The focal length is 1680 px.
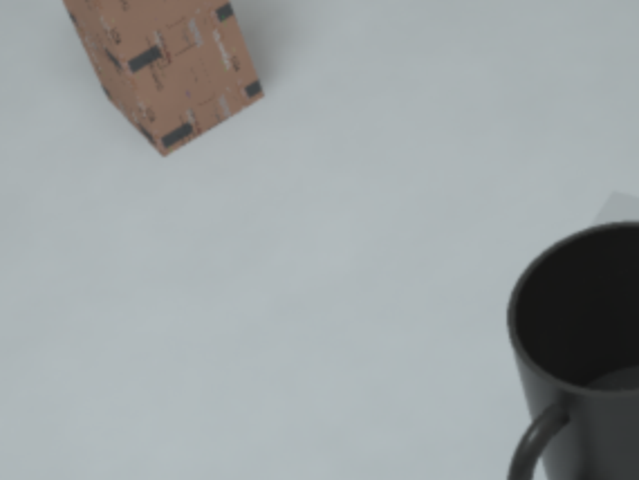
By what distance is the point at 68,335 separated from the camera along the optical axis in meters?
0.854

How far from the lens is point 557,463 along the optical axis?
0.680 metres

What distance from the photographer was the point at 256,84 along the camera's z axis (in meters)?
0.938

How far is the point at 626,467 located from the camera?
0.653 meters
